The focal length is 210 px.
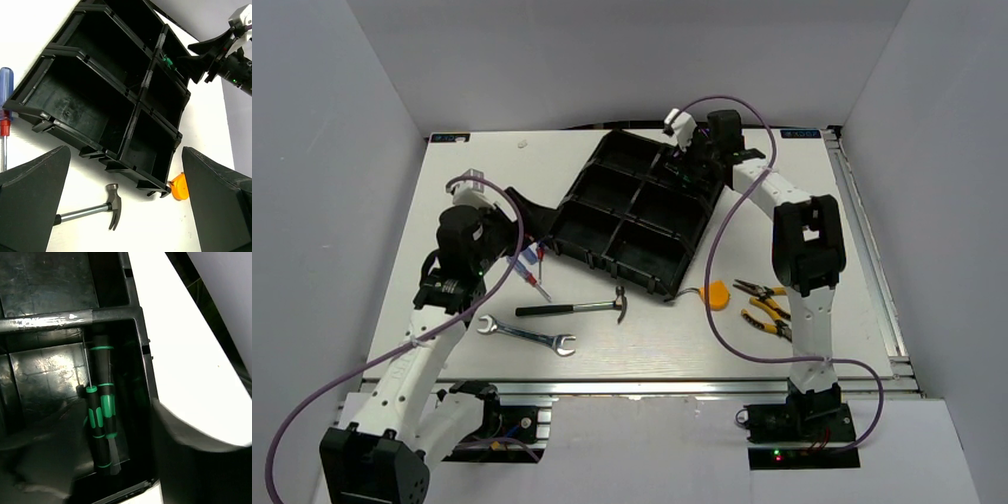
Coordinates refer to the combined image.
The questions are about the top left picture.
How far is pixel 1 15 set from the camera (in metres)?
0.335

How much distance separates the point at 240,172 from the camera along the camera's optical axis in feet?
2.634

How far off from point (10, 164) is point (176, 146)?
1.058 ft

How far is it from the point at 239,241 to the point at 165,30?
48.5cm

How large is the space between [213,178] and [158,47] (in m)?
0.410

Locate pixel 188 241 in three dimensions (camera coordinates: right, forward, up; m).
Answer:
(0.160, 0.512, -0.293)

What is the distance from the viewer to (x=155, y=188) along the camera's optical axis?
1.278 ft

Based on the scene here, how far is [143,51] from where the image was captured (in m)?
0.419

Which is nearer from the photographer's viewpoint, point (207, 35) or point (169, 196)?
point (169, 196)

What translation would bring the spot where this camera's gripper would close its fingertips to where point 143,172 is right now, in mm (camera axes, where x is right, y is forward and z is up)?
(30, 200, -60)

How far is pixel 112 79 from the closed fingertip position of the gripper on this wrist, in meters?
0.225

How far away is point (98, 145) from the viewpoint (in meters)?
0.310

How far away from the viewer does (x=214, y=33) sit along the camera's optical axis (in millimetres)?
762

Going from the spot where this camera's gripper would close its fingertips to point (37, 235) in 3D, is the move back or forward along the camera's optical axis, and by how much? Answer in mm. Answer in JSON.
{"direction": "back", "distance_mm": 47}

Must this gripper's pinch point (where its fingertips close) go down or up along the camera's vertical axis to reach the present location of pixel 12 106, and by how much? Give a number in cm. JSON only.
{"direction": "up", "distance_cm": 4.5}

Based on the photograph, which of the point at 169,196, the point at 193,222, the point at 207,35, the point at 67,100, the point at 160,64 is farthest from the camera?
the point at 207,35

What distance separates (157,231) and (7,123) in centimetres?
37.1

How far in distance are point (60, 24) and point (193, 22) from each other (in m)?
0.510

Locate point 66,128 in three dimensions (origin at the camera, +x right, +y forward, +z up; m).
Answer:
(-0.081, 0.285, -0.003)

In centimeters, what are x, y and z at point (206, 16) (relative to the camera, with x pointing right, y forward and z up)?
(27.3, 68.6, 37.0)

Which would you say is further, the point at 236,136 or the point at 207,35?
the point at 236,136

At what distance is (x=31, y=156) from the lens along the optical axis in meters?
0.321

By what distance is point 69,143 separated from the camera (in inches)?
14.08

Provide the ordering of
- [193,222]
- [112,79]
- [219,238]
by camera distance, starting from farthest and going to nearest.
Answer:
[193,222], [112,79], [219,238]

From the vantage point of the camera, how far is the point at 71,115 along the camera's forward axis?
37.5cm

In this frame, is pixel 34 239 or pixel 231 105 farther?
pixel 231 105

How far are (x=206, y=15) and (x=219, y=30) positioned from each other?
102 mm
